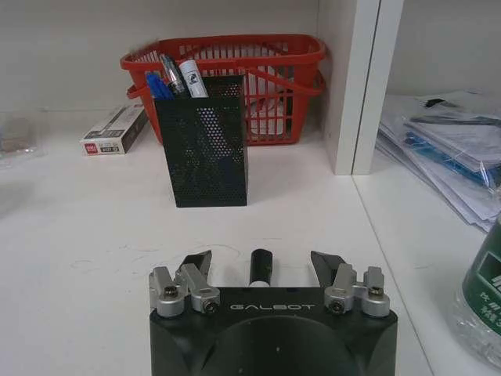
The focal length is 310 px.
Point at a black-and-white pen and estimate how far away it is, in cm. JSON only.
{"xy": [258, 267], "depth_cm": 21.5}
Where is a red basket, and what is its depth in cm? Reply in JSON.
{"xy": [266, 78], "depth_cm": 32.5}
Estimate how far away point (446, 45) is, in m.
0.460
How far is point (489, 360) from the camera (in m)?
0.164
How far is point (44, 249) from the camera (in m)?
0.259
